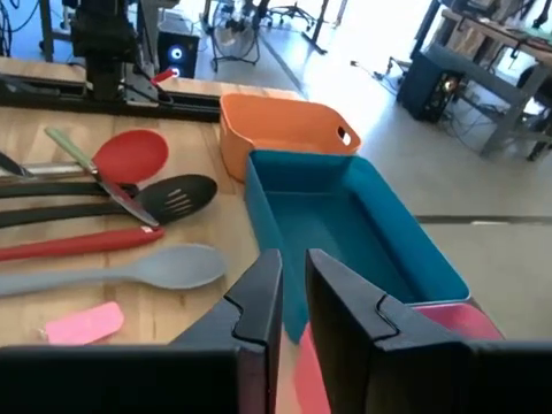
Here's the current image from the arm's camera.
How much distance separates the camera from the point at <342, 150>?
I'd estimate 0.60 meters.
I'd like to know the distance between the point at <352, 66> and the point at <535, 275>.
3.05 meters
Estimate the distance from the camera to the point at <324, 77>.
Somewhere near 3.76 meters.
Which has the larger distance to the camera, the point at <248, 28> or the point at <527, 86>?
I think the point at <248, 28>.
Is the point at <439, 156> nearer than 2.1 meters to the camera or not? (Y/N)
N.
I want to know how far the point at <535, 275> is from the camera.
Somewhere near 2.02 meters.
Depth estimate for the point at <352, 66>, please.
The depth is 4.28 meters.
